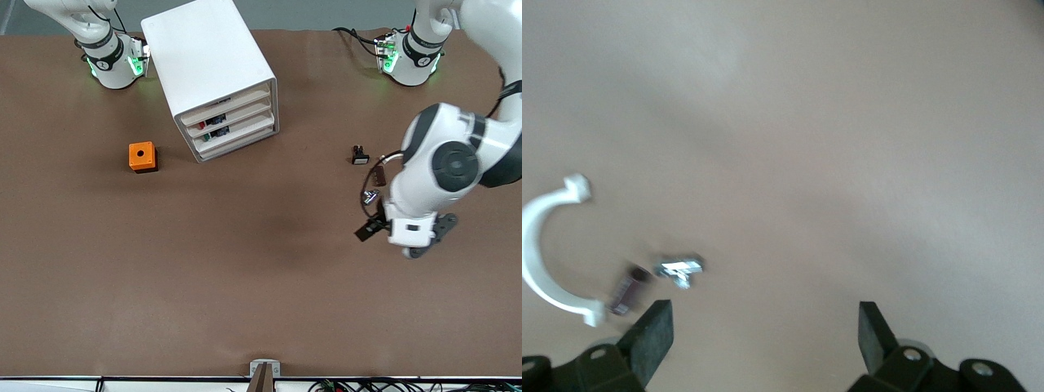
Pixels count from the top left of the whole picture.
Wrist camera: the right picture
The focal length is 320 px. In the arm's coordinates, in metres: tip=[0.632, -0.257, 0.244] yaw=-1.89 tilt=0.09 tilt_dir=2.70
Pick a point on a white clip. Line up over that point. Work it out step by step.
White clip: at (531, 245)
Spot straight below the gripper: (779, 214)
Error right in the image: about -0.331 m
Error up in the image: about -0.038 m
Image right, in the arm's axes = (cos(yaw), sin(yaw)) = (cos(-1.89), sin(-1.89)) = (-0.314, -0.949)
Image up, in the arm's axes = (-sin(yaw), cos(yaw)) = (0.949, -0.314)
Move = error right * image right + error up * image up = -0.331 * (-0.314, -0.949) + (-0.038) * (0.949, -0.314) = (0.068, 0.326) m
Goal = tip + move = (0.632, -0.257) + (0.068, 0.326) = (0.700, 0.069) m
Distance to move = sqrt(0.068^2 + 0.326^2) = 0.333 m
Lined up already (within 0.02 m)? 0.333 >= 0.02, so no
